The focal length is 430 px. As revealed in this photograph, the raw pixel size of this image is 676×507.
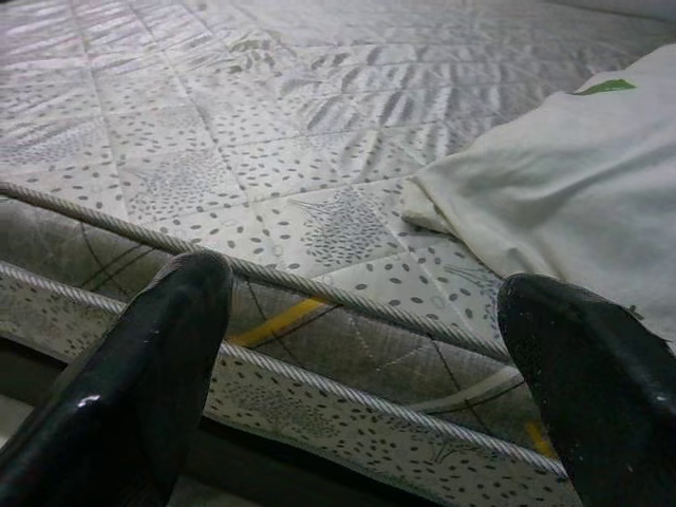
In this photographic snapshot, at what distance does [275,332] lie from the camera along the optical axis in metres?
0.32

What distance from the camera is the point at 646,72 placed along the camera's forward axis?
1.188ft

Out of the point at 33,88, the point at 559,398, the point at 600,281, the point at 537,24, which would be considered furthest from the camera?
the point at 537,24

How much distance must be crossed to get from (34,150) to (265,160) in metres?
0.22

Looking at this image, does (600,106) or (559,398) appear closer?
(559,398)

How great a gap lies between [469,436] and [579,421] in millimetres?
270

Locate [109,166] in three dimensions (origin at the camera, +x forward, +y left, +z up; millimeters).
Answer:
(401, 219, 81)

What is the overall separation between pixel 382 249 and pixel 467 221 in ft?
0.25

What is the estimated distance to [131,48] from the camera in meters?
0.62

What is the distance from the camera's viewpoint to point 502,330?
0.10 m

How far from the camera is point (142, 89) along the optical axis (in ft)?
1.73

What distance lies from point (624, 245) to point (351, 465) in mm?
303

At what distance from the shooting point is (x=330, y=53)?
0.70m

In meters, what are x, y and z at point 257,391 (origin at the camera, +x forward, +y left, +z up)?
(0.368, 0.073, -0.120)

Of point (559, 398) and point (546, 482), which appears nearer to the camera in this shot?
point (559, 398)

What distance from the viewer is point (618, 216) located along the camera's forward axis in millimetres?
291

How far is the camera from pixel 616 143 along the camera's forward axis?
0.30 m

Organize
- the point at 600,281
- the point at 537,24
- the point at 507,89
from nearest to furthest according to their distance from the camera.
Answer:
1. the point at 600,281
2. the point at 507,89
3. the point at 537,24

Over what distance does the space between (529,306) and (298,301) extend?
242mm

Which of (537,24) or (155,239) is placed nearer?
(155,239)

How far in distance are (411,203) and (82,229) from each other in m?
0.28

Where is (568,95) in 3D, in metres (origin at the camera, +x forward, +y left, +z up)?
(0.362, -0.193, 0.133)

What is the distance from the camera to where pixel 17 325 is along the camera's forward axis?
1.461 ft
